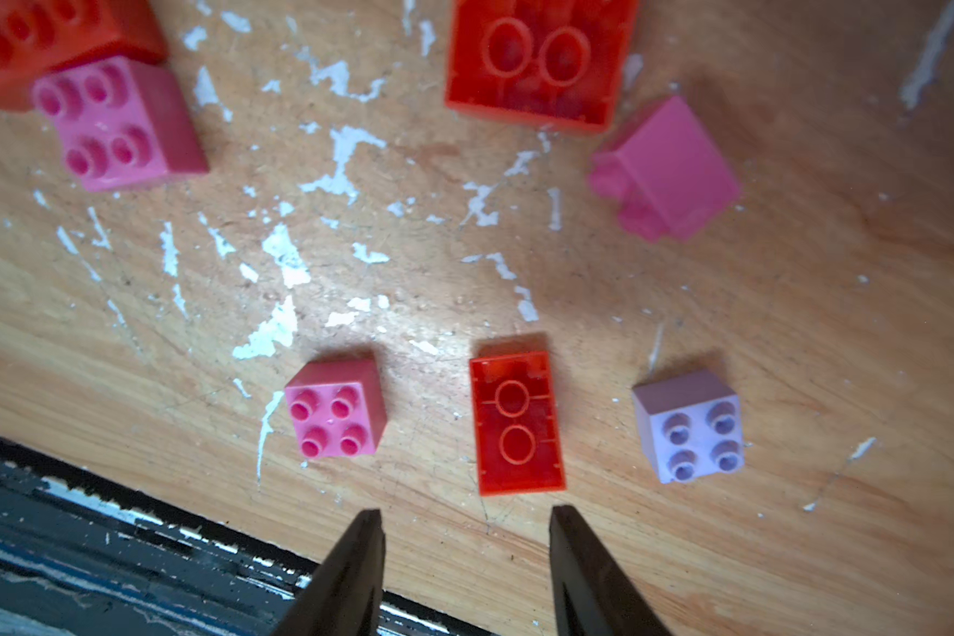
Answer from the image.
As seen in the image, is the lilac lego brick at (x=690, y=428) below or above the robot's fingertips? above
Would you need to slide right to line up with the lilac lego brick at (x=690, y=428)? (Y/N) Y
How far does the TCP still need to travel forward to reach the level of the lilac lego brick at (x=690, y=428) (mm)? 45 mm
